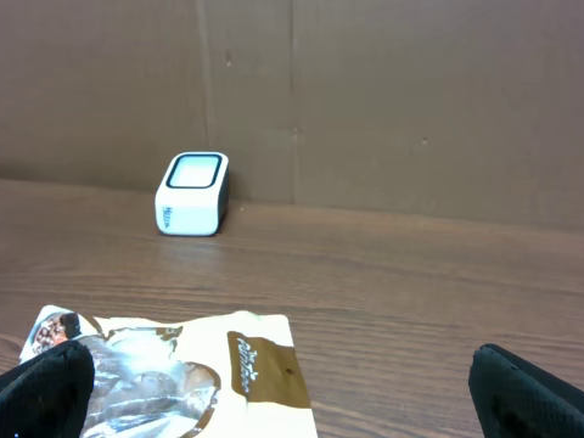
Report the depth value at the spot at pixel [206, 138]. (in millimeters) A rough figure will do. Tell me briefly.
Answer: 654mm from the camera.
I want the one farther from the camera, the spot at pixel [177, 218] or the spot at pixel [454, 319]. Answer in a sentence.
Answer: The spot at pixel [177, 218] is further away.
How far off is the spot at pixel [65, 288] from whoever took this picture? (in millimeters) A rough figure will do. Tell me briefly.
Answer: Close to 443mm.
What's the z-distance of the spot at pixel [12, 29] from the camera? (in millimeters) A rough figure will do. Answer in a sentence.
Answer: It's roughly 675mm from the lens.
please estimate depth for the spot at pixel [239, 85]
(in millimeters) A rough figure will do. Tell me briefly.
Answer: Looks like 604mm.
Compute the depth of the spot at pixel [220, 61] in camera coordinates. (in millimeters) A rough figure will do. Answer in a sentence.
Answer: I'd estimate 596mm.
